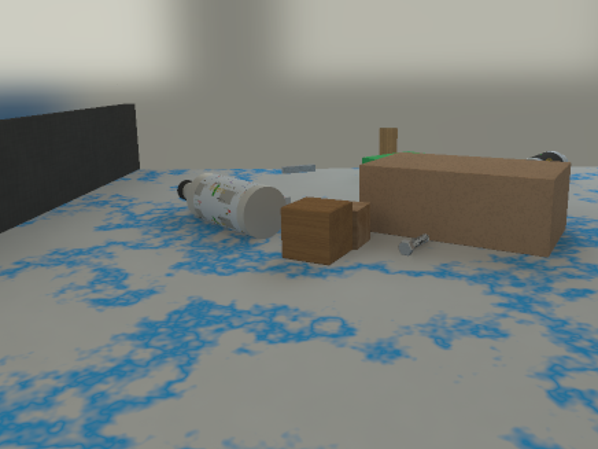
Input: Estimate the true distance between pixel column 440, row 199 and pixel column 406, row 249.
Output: 3.2 inches.
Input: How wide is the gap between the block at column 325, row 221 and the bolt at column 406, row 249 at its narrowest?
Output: 2.0 inches.
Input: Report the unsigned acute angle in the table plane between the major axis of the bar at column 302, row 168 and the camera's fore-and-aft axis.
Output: 70 degrees.
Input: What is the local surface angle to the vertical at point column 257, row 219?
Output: 0 degrees.
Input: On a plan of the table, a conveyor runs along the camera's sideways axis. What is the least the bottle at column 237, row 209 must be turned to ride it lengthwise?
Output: 50 degrees.
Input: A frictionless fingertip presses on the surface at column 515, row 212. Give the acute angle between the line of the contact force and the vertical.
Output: 90 degrees.
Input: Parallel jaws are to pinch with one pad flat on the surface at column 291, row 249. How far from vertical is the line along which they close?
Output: 90 degrees.
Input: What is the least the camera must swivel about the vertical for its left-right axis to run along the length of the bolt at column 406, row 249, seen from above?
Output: 51 degrees.
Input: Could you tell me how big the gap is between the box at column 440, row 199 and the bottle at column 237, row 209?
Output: 3.6 inches.
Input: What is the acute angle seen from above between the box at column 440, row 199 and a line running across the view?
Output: 33 degrees.
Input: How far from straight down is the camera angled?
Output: 75 degrees.
